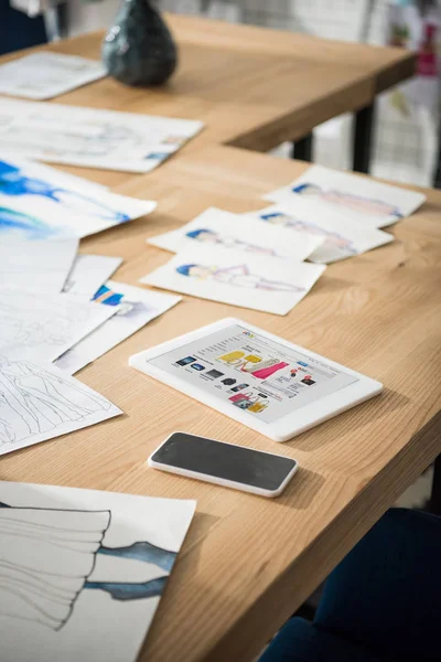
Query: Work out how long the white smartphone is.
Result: 0.12 m.
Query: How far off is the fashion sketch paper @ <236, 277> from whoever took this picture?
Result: 1.45 m.
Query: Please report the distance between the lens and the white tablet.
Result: 1.25 m.
